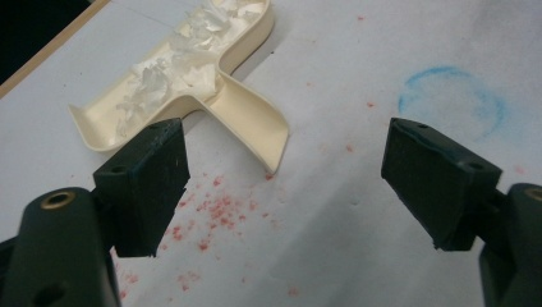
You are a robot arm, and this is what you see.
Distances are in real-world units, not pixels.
> dist the spot at pixel <37, 269> to the spot at pixel <69, 267>?
6 millimetres
> Any idea how far the spot at pixel <124, 24> is from the spot at pixel <44, 146>?
a: 90 millimetres
b: 250 millimetres
c: 150 millimetres
c
> So how far away from us is the spot at pixel <69, 267> in this picture?
a: 87 millimetres
b: 51 millimetres
b
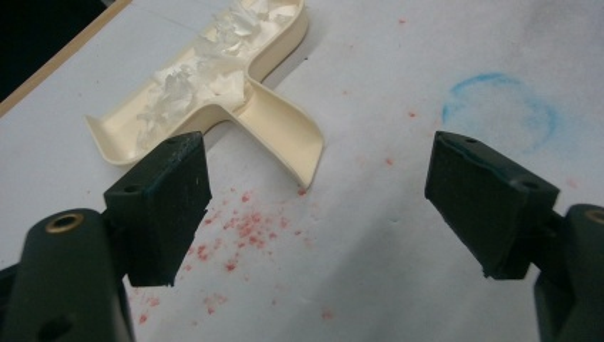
> dist the spot at pixel <284, 311> to the spot at pixel <245, 327>?
a: 19 millimetres
b: 47 millimetres
c: 73 millimetres
d: 30 millimetres
a
> Any idea how far the spot at pixel <309, 181> is from the spot at pixel <190, 215>?
a: 152 millimetres
b: 77 millimetres
b
> So how far away from us is the spot at pixel <284, 311> in this picture?
a: 134 millimetres
b: 75 millimetres
a
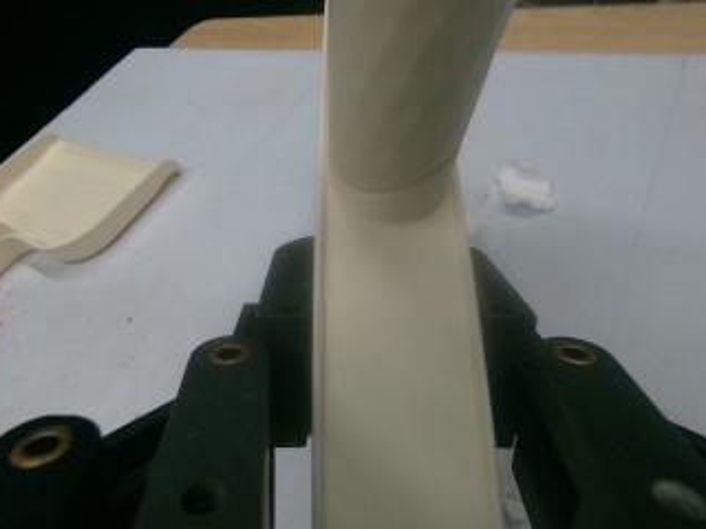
> dist the spot at pixel <552, 144> to the spot at pixel <554, 179>?
a: 39 millimetres
b: 55 millimetres
c: 77 millimetres
d: 28 millimetres
d
> Any idea how far the spot at pixel <572, 137> is from the spot at pixel <270, 159>?
a: 187 millimetres
b: 271 millimetres
c: 394 millimetres
a
> So how far away from us is the spot at pixel <565, 206> in this picture?
a: 236 millimetres
b: 107 millimetres
c: 350 millimetres
d: 159 millimetres
a
